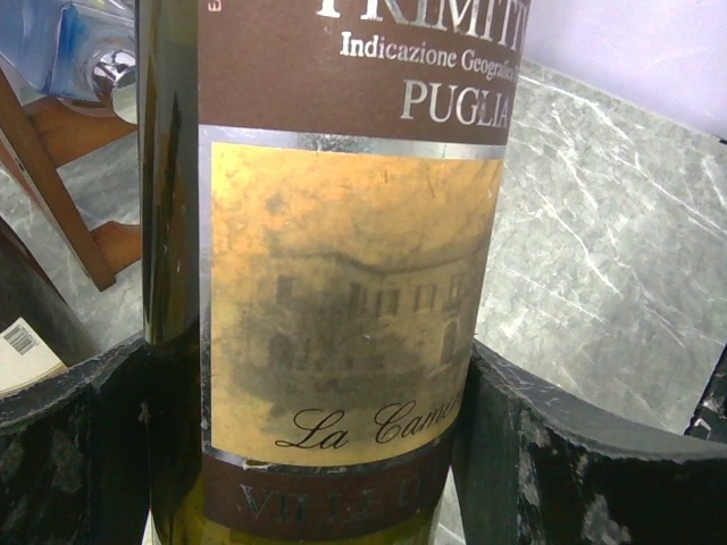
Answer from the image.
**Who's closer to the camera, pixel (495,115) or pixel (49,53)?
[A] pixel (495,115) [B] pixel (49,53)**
A

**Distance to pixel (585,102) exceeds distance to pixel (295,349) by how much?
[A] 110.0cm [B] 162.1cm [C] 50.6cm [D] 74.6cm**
C

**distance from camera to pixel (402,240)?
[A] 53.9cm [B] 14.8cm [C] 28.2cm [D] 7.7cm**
D

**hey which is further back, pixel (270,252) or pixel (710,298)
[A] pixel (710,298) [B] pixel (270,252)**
A

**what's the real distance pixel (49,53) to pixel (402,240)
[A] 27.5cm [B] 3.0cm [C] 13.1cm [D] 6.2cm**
A

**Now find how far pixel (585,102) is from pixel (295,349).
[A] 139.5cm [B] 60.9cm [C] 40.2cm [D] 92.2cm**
B

